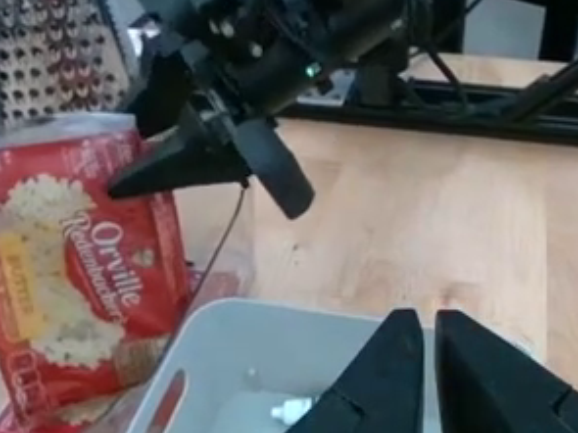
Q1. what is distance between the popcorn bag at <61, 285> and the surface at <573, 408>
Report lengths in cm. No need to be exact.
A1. approximately 33cm

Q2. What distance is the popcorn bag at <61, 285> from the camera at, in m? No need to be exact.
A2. approximately 0.36m

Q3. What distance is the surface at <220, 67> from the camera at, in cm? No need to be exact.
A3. approximately 33cm

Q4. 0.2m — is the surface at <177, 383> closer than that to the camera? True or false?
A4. false

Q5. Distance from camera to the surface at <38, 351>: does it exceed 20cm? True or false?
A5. true

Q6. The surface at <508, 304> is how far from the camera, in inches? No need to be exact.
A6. approximately 18in

